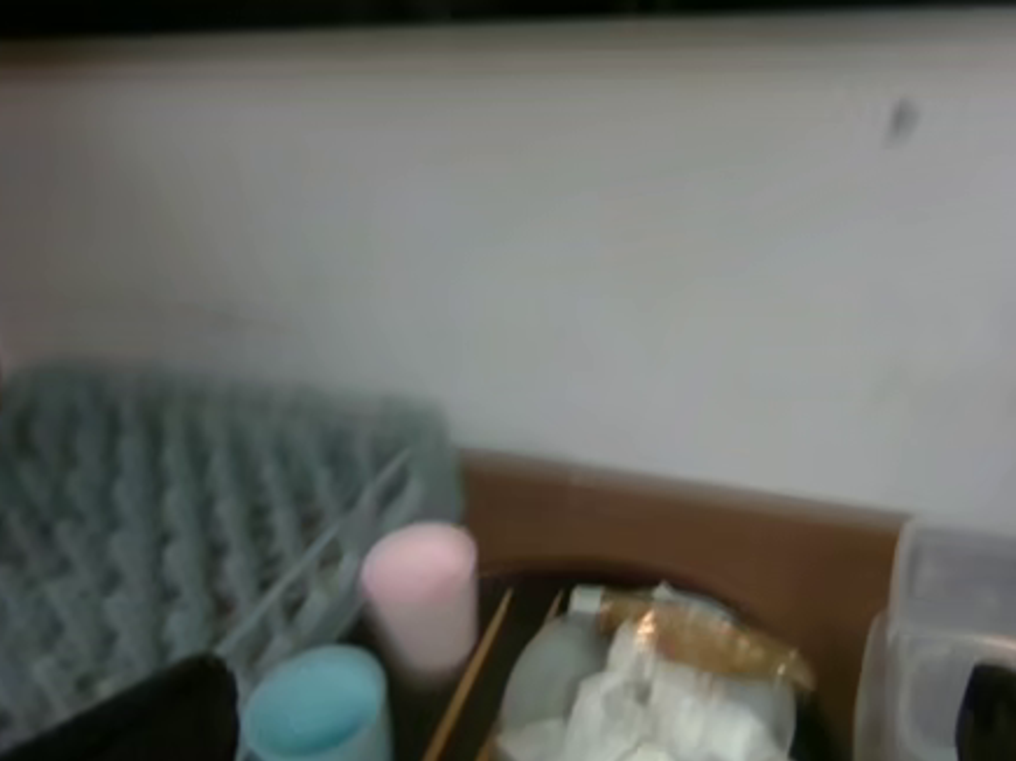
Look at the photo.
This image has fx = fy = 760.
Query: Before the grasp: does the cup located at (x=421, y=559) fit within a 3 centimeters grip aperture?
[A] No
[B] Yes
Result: A
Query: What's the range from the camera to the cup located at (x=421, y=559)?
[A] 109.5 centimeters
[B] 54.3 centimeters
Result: B
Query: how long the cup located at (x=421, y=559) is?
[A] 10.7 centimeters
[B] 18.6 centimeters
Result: A
